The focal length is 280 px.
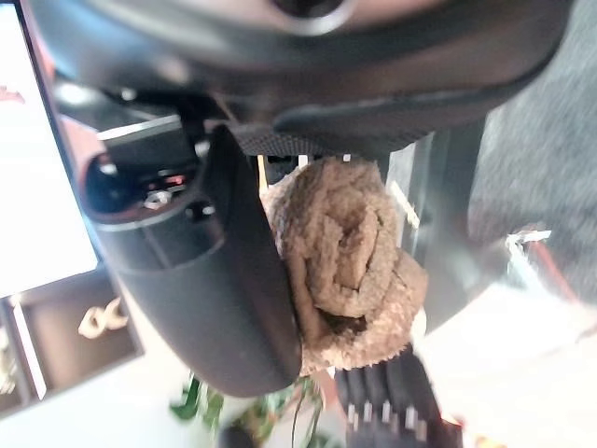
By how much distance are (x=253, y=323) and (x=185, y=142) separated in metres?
0.04

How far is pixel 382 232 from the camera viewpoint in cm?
7.6

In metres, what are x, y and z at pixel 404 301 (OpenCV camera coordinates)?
(0.030, 0.019, 0.077)

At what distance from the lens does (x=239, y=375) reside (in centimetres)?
8.0

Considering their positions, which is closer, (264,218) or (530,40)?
(530,40)

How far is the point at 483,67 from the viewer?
0.05 meters

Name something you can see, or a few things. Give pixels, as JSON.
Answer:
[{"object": "cloth", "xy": [350, 270]}]

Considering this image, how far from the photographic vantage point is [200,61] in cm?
4.5

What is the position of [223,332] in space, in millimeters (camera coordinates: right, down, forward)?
(-18, 25, 69)

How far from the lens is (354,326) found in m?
0.08

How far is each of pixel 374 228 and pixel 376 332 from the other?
29mm

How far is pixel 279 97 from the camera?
5.3 centimetres

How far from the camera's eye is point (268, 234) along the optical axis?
0.236ft

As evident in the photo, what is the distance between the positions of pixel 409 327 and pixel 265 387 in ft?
0.15

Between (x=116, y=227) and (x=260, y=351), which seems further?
(x=260, y=351)

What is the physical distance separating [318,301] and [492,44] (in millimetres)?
65

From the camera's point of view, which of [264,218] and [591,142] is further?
[591,142]

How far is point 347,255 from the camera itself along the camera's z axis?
0.07 metres
